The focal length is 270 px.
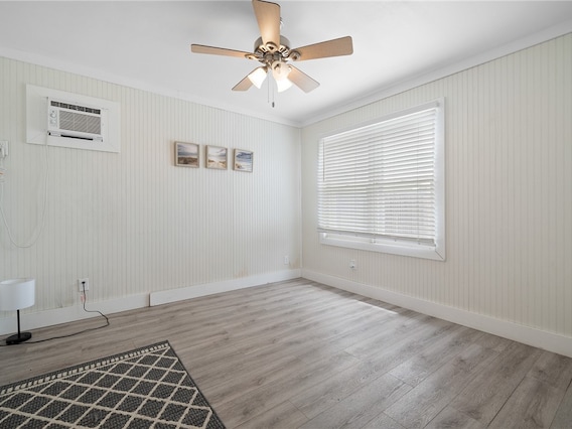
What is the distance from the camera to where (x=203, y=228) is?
12.5ft

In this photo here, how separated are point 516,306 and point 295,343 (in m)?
2.03

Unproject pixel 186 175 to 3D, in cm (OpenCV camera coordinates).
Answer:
(-132, -52, 368)

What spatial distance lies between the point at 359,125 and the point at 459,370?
119 inches

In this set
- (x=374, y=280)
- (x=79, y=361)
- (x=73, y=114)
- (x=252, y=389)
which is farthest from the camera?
(x=374, y=280)

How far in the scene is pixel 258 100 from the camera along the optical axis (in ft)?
12.6

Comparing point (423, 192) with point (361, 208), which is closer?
point (423, 192)

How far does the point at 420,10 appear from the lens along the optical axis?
82.4 inches

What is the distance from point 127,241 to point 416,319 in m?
3.38

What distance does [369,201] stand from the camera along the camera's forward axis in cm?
373

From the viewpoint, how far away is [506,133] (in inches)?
99.0

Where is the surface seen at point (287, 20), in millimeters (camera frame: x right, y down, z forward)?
(13, -1559, 2205)

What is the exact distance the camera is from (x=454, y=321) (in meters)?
2.84

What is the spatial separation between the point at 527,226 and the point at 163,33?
142 inches

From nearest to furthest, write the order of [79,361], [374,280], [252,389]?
[252,389] → [79,361] → [374,280]

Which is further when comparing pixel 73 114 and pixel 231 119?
pixel 231 119

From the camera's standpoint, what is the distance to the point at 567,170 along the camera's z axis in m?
2.19

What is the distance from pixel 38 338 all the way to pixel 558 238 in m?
4.61

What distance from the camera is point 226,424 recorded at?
1.50 meters

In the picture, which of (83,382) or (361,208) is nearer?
(83,382)

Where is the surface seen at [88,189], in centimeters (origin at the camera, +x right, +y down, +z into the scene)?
(-215, -27, 302)

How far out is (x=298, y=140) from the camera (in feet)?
16.0

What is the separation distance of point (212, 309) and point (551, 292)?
3.28m
